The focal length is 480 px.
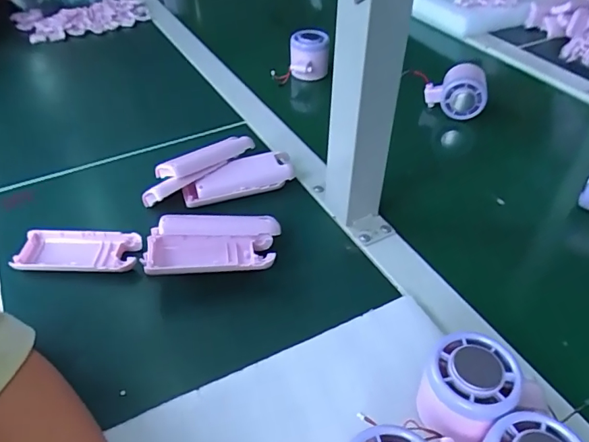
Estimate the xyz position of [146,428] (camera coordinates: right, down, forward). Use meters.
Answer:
(-0.098, 0.137, 0.318)

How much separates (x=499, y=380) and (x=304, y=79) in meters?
0.521

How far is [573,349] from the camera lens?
53.0 centimetres

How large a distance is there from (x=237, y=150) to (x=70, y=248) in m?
0.188

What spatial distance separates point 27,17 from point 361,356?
0.890 meters

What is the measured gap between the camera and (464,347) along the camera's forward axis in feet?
0.987

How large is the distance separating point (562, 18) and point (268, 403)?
2.636ft

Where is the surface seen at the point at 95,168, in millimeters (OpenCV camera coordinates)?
(-231, -61, 559)

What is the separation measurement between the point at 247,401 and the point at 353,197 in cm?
20.2

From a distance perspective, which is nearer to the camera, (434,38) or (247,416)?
(247,416)

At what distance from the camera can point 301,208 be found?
494mm

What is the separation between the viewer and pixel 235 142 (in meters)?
0.512

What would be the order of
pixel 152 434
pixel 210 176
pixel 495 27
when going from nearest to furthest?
pixel 152 434
pixel 210 176
pixel 495 27

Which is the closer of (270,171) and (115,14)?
(270,171)

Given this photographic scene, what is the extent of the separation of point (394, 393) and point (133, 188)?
40.3 centimetres

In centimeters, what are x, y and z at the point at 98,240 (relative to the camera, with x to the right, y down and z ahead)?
(-18.3, 1.8, 44.9)

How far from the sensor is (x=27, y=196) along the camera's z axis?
53.7 cm

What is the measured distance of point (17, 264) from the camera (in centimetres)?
42.4

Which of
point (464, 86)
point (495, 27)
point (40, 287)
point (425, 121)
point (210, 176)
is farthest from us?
point (495, 27)

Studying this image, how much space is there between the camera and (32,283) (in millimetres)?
426

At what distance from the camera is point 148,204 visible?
19.08 inches

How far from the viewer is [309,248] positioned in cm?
45.6

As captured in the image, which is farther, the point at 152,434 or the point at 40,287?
the point at 40,287
